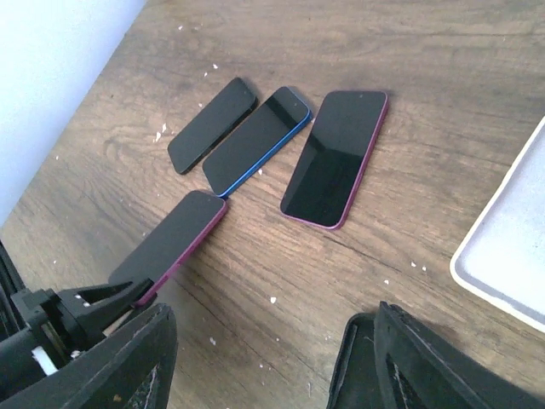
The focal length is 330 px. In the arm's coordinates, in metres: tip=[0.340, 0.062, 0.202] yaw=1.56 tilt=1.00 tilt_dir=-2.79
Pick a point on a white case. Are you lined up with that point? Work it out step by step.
White case: at (511, 247)
Where the gripper would land if it went straight down: (398, 353)
Gap right in the image ~ 0.087 m
Gap up in the image ~ 0.065 m
Image right, in the arm's axes = (cos(yaw), sin(yaw)) = (cos(1.56), sin(1.56)) = (0.011, 1.000)
Image up, in the arm's axes = (-sin(yaw), cos(yaw)) = (-1.000, 0.011)
Move = gap right * image right + gap up * image up = 0.087 * (0.011, 1.000) + 0.065 * (-1.000, 0.011) = (-0.064, 0.088) m
New position = tip + move = (0.340, 0.062) + (-0.064, 0.088) = (0.276, 0.150) m
Distance to move = sqrt((-0.064)**2 + 0.088**2) = 0.109 m
Lined up (within 0.02 m)? 0.109 >= 0.02, so no
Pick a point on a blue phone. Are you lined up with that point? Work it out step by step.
Blue phone: at (256, 138)
Where the gripper would land if it went straight down: (398, 353)
Gap right in the image ~ -0.123 m
Gap up in the image ~ 0.233 m
Image right, in the arm's axes = (cos(yaw), sin(yaw)) = (cos(1.56), sin(1.56)) = (0.011, 1.000)
Image up, in the arm's axes = (-sin(yaw), cos(yaw)) = (-1.000, 0.011)
Move = gap right * image right + gap up * image up = -0.123 * (0.011, 1.000) + 0.233 * (-1.000, 0.011) = (-0.234, -0.120) m
New position = tip + move = (0.340, 0.062) + (-0.234, -0.120) = (0.106, -0.058) m
Distance to move = sqrt((-0.234)**2 + (-0.120)**2) = 0.263 m
Lined up (within 0.02 m)? 0.263 >= 0.02, so no
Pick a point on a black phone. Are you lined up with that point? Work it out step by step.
Black phone: at (211, 125)
Where the gripper would land if it went straight down: (398, 353)
Gap right in the image ~ -0.195 m
Gap up in the image ~ 0.281 m
Image right, in the arm's axes = (cos(yaw), sin(yaw)) = (cos(1.56), sin(1.56)) = (0.011, 1.000)
Image up, in the arm's axes = (-sin(yaw), cos(yaw)) = (-1.000, 0.011)
Move = gap right * image right + gap up * image up = -0.195 * (0.011, 1.000) + 0.281 * (-1.000, 0.011) = (-0.283, -0.192) m
New position = tip + move = (0.340, 0.062) + (-0.283, -0.192) = (0.057, -0.130) m
Distance to move = sqrt((-0.283)**2 + (-0.192)**2) = 0.342 m
Lined up (within 0.02 m)? 0.342 >= 0.02, so no
